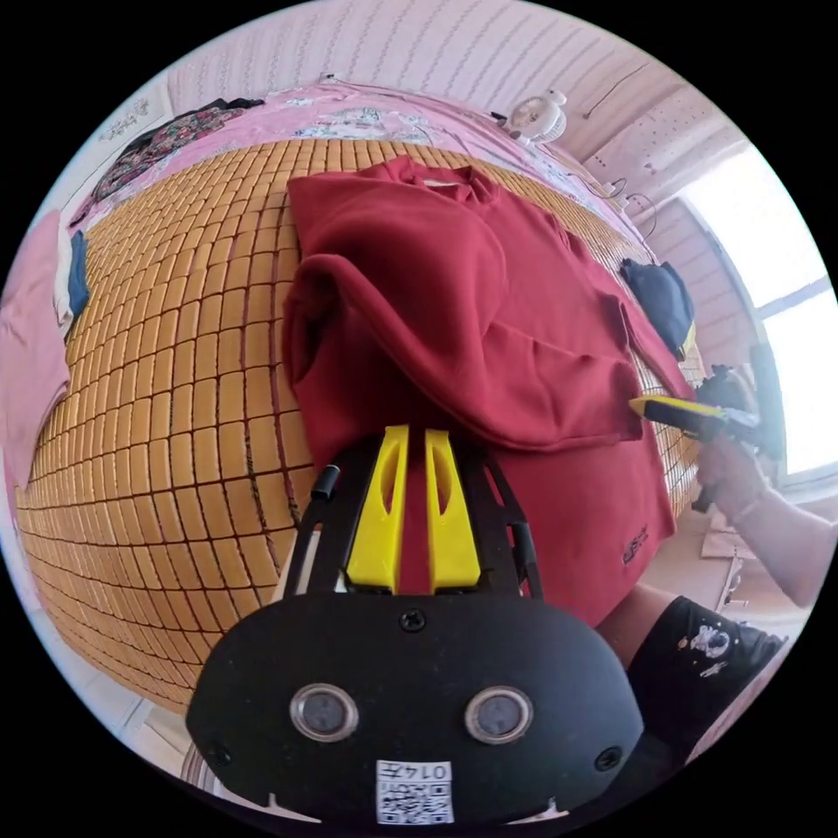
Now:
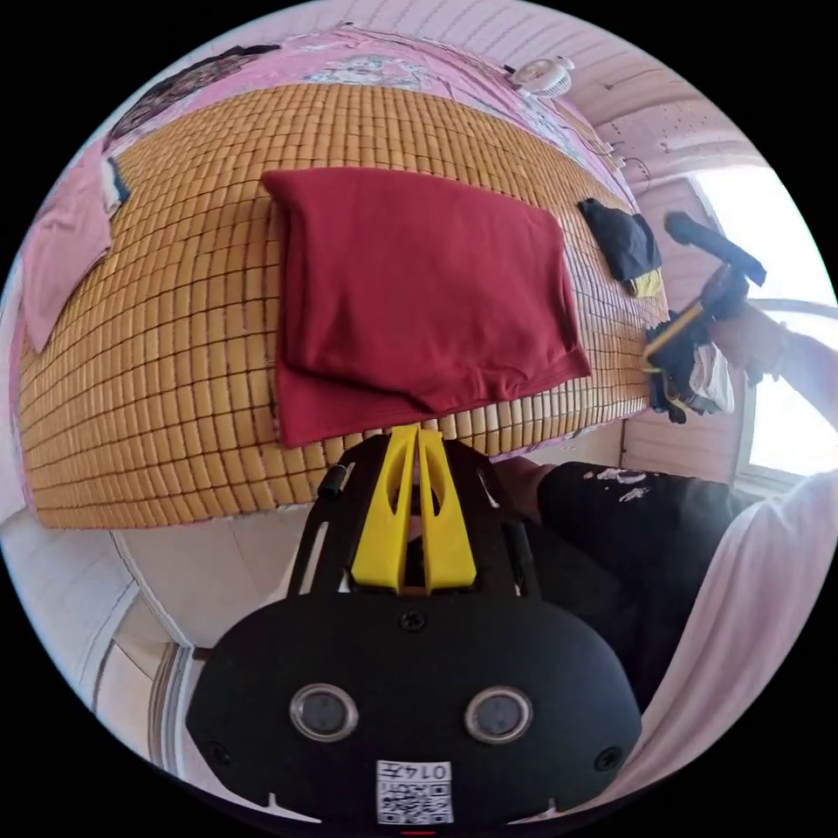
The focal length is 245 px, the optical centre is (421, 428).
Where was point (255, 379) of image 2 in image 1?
hidden
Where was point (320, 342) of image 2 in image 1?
hidden
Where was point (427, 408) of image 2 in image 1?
hidden
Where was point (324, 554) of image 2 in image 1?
on the gripper
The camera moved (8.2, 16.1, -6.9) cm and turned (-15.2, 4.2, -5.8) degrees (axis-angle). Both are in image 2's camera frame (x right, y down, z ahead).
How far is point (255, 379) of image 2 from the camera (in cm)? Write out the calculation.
In image 1: hidden, so can't triangulate
Depth by eye ≈ 23.1 cm
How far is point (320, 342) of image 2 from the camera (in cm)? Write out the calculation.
In image 1: hidden, so can't triangulate
Depth by eye ≈ 22.5 cm
